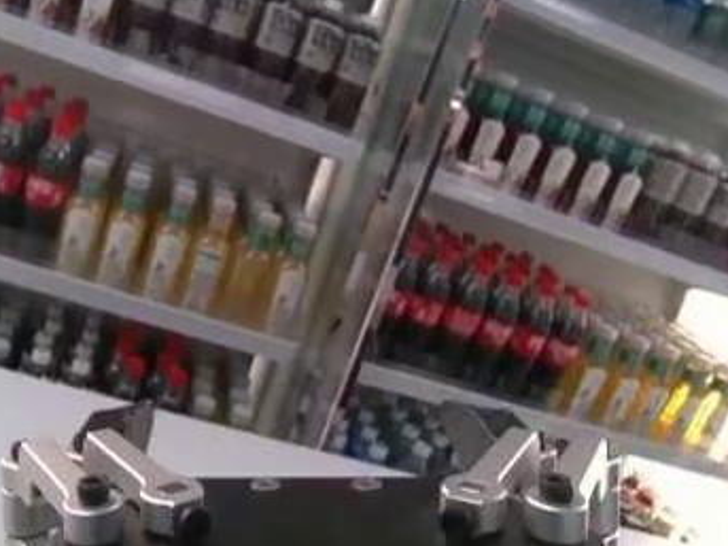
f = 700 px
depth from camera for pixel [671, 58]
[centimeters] 132.9
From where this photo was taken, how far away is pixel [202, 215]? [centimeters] 115.1
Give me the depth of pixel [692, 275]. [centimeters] 145.2
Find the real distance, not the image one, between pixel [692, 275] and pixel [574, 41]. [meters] 0.504
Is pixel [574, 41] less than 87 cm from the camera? no
